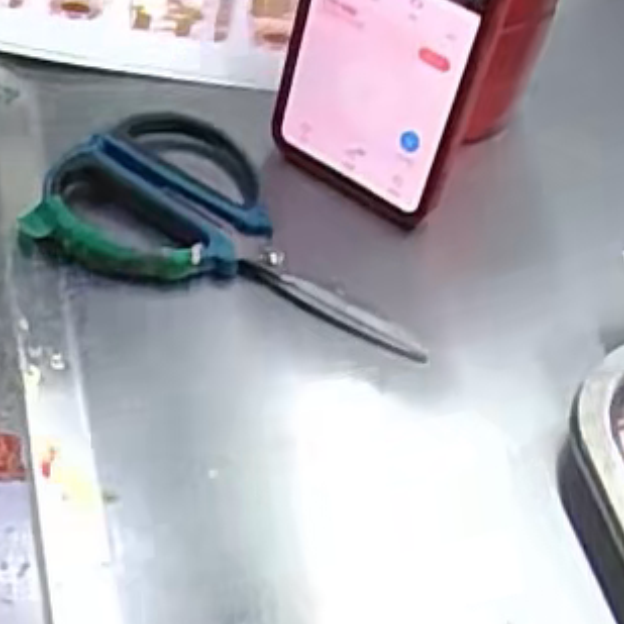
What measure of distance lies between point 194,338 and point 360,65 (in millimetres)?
131

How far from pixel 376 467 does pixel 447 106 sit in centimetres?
14.9

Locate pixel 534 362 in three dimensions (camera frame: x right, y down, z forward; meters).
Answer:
(0.083, 0.019, 0.448)

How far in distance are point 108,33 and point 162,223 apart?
0.436 ft

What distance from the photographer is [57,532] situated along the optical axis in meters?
0.383

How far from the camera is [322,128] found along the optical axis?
19.98 inches

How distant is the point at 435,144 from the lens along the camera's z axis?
478 mm

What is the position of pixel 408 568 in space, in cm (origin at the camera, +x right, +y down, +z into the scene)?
(3.2, 8.5, 39.1)

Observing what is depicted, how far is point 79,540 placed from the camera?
15.15 inches

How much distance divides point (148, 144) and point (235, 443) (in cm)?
15.6

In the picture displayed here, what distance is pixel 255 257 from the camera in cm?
47.3

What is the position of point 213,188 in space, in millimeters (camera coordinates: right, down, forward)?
(-41, -51, 497)

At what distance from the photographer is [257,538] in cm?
39.3

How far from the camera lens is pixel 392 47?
0.471m

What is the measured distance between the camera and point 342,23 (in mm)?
478

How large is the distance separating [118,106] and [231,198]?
0.278 feet

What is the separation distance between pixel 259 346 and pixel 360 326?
40 millimetres

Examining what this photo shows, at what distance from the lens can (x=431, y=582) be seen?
0.389m
